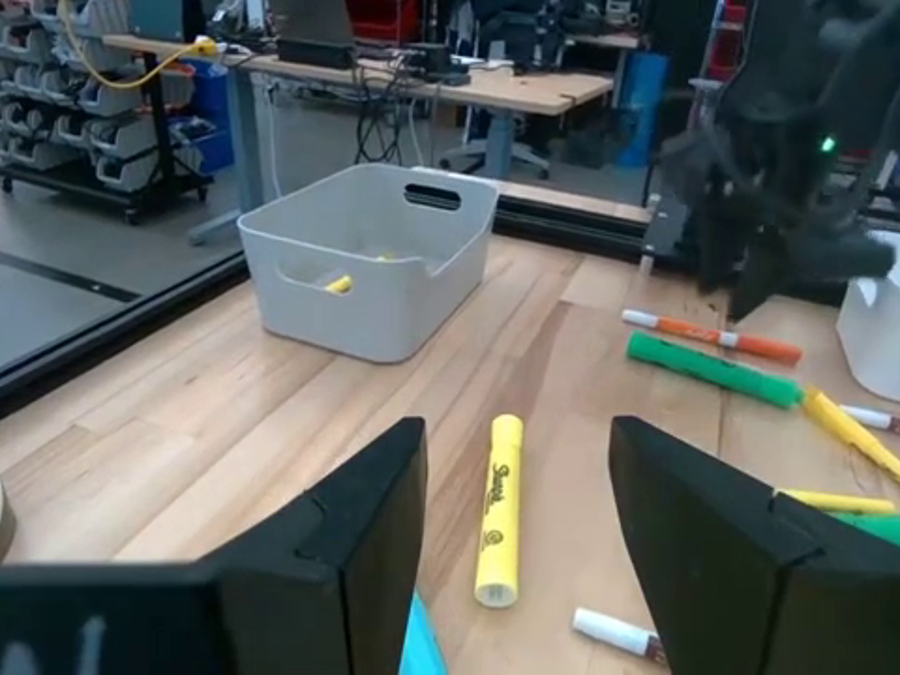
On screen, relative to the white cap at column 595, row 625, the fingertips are higher.
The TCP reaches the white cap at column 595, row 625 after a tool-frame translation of 4cm right, 14cm down and 10cm forward.
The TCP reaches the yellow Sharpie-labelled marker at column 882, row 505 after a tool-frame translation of 21cm right, 14cm down and 18cm forward.
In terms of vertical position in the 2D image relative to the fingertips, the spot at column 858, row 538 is further down.
